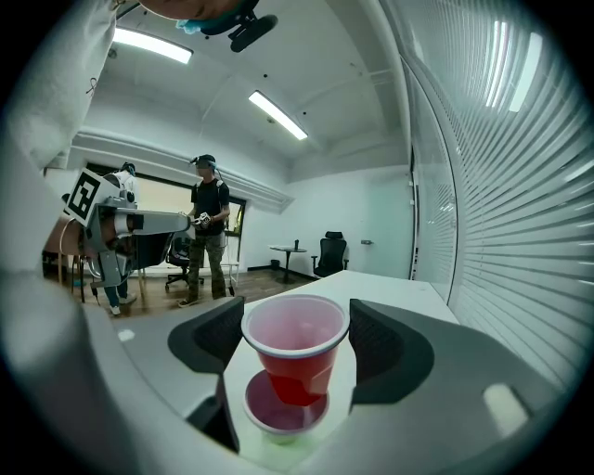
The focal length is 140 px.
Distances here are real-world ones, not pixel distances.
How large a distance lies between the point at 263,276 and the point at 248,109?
12.418 feet

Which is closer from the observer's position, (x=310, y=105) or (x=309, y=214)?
(x=310, y=105)

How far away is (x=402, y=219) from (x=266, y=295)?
9.099ft

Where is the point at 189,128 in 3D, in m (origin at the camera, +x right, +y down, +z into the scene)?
(-2.194, -2.124, 2.099)

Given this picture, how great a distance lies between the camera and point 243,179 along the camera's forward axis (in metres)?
2.814

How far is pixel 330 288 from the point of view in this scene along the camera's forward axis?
2.119 feet

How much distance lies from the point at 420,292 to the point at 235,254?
3789 mm

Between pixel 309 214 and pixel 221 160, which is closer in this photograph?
pixel 221 160

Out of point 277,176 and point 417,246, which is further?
point 277,176

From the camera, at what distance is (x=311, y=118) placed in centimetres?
256.0

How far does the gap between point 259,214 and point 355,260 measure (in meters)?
2.718

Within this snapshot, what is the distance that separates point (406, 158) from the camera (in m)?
2.173

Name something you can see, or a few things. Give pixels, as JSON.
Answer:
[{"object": "red cup", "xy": [294, 348]}]

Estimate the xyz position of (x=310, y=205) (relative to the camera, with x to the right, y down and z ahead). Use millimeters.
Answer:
(364, -667, 3569)

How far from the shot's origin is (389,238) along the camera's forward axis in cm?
230.3

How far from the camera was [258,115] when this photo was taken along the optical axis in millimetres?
2492

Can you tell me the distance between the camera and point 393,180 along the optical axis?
7.627 feet

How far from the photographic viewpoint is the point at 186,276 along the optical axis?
1958 mm
